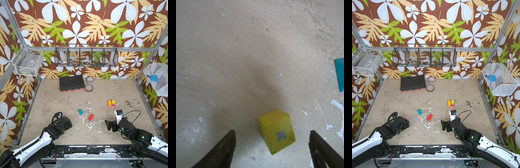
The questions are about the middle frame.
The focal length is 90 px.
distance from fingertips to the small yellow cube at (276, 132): 0.3 inches
